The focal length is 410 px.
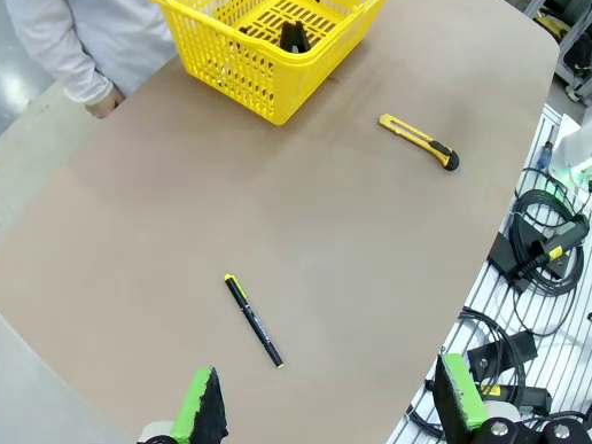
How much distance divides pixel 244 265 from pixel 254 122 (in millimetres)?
226

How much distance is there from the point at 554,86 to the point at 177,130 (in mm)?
2350

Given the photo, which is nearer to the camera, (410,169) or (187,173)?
(187,173)

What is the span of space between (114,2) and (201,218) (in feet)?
1.372

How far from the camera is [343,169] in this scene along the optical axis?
0.609 m

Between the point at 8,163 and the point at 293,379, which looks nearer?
the point at 293,379

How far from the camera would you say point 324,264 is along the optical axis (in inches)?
21.66

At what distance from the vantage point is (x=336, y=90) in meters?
0.665

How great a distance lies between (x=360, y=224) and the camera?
0.579m

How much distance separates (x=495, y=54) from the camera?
77.2cm

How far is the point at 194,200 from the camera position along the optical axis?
56.1 centimetres

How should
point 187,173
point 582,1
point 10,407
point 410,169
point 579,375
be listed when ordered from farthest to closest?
point 582,1 > point 10,407 > point 579,375 > point 410,169 > point 187,173

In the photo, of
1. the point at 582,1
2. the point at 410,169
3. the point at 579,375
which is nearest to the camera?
the point at 410,169

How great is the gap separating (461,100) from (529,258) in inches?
13.43

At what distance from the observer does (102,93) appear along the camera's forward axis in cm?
77.1

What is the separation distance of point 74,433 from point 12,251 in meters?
1.047

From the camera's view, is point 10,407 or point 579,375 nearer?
point 579,375

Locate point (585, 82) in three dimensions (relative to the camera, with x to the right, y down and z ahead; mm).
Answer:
(1734, -899, 1989)

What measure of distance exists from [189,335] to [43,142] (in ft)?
5.231

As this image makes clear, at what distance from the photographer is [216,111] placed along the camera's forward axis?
619mm

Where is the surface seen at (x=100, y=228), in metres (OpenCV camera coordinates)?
(-0.270, 0.005, 0.529)

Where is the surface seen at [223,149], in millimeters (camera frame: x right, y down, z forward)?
(-107, -107, 596)

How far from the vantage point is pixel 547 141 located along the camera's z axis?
87.2 cm
